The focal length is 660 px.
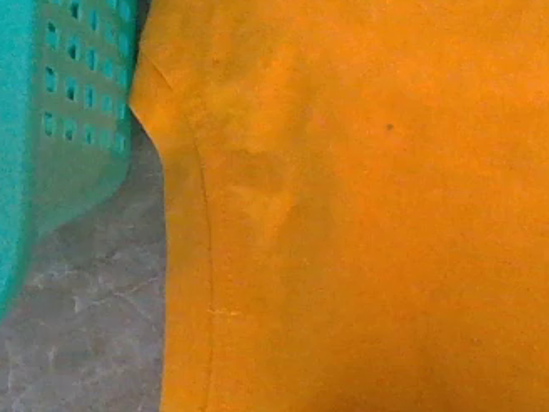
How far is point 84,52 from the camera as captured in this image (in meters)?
0.183

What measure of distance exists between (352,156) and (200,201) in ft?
0.176

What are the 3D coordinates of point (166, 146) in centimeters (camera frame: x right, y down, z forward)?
(-3.7, -2.0, 22.7)

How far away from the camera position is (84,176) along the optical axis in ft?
0.628

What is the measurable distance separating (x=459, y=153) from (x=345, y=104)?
0.127 ft

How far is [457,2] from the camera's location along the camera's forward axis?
20.1 centimetres

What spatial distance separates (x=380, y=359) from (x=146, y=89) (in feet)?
0.385

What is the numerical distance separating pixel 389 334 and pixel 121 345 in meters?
0.097

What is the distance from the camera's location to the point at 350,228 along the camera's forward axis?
0.210 m

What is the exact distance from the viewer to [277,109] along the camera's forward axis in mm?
217

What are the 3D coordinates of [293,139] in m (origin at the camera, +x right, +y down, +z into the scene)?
(0.006, -0.021, 0.215)

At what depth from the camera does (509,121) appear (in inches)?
7.74

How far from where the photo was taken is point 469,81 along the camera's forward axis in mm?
200

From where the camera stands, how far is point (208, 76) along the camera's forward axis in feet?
0.726

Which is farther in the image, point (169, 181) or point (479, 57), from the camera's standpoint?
point (169, 181)

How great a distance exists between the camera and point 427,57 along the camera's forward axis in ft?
0.668

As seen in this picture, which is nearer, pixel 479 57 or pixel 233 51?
pixel 479 57

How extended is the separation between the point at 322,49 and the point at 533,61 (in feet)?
0.211

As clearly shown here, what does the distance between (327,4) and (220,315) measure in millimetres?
107

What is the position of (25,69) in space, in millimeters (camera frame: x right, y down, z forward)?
(-48, -26, 130)
